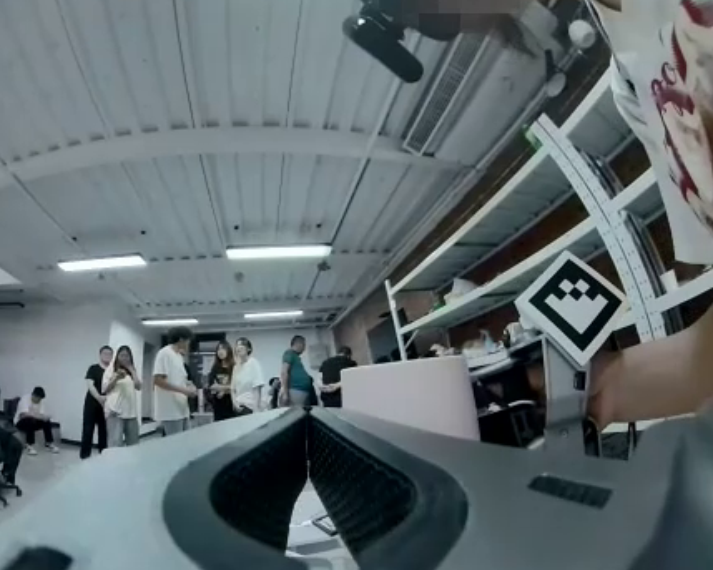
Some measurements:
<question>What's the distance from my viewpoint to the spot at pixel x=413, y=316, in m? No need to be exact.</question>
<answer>It's about 3.57 m away.</answer>
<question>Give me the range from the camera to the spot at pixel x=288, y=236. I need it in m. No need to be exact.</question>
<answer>Estimated at 3.32 m.</answer>
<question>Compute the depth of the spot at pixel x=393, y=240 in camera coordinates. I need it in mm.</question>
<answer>4049 mm.</answer>
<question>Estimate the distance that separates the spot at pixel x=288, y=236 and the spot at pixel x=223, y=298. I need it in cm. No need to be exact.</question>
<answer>Roughly 256 cm.</answer>
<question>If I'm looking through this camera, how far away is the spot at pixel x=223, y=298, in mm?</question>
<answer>4794 mm from the camera.</answer>
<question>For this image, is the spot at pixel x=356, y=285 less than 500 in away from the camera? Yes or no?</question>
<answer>yes</answer>
